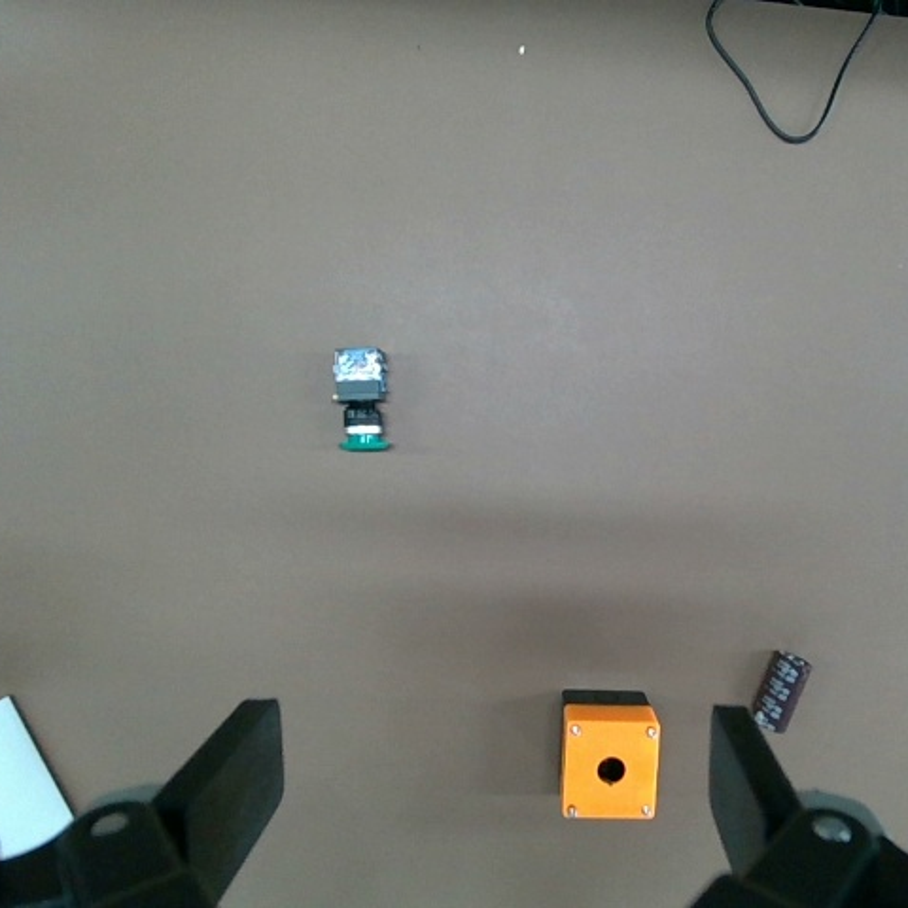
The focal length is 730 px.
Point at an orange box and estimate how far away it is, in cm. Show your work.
Position in the image: (611, 727)
Edges: (608, 817), (612, 692)
Size in pixels = √((612 - 608)² + (817 - 692)²) = 125 px
Actual size ≈ 9.5 cm
Depth = focal length × actual size / size in pixels = 730 × 9.5 / 125 = 55.5 cm
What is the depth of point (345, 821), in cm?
61.9
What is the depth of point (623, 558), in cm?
61.3
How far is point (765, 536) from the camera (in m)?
0.62
